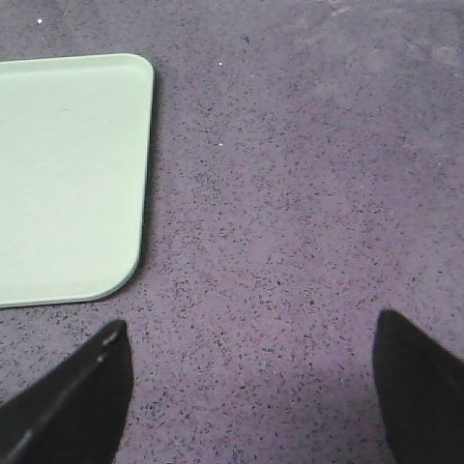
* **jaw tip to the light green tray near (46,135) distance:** 38 cm
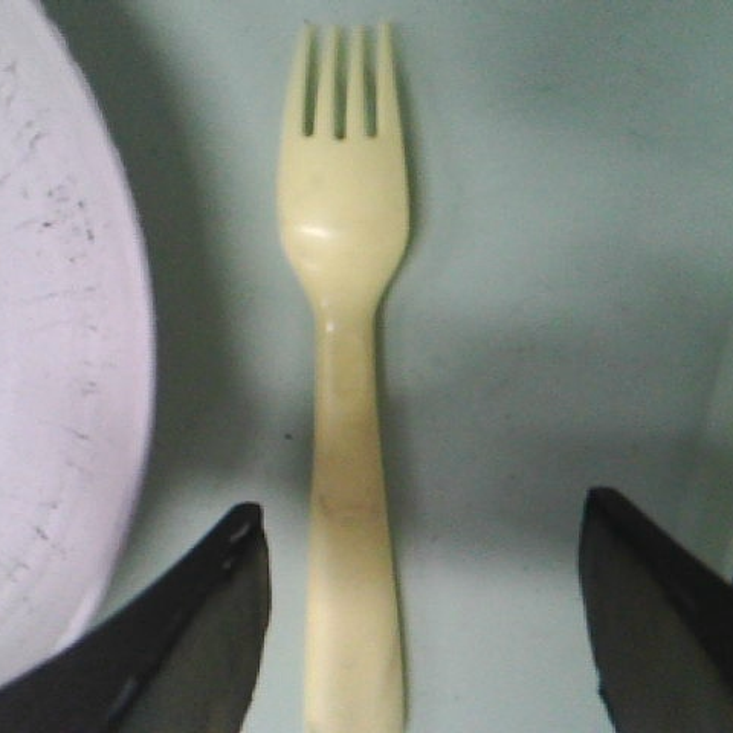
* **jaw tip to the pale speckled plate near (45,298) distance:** 9 cm
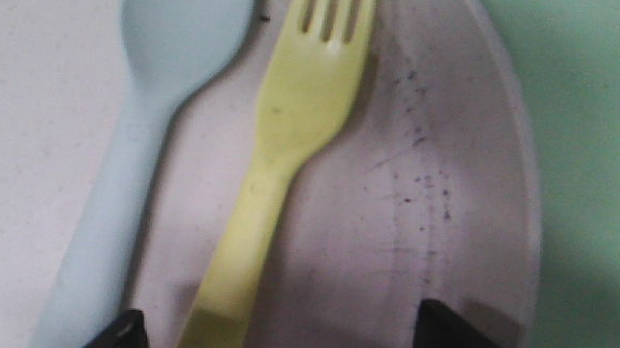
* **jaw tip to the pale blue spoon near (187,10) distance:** 8 cm
